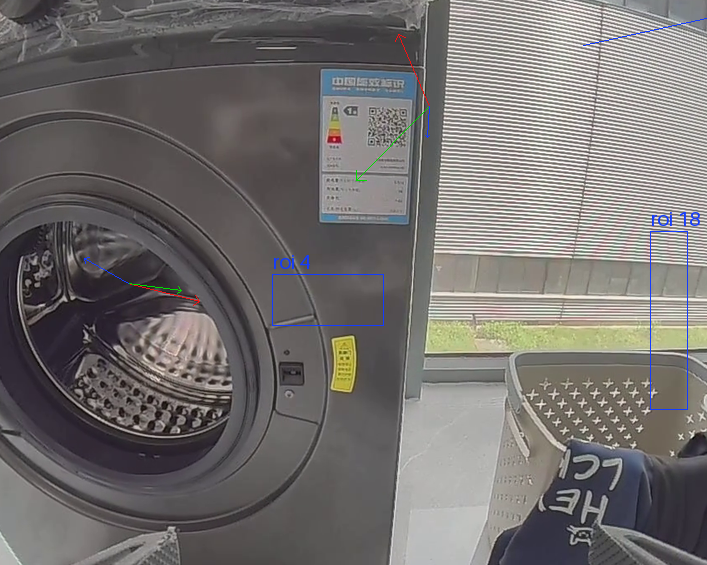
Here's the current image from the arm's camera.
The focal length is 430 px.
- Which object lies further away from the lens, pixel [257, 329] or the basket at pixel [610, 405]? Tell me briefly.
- The basket at pixel [610, 405], it's more distant.
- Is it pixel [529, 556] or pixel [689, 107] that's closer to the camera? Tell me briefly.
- Pixel [529, 556], by the look of it.
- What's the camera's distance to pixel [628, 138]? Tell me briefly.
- Maybe 1066 millimetres.
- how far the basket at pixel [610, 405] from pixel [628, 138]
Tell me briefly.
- Close to 806 millimetres.
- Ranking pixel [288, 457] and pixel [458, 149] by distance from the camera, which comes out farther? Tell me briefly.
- Pixel [458, 149], I'd say.
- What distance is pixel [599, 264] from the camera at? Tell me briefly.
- About 1195 millimetres from the camera.
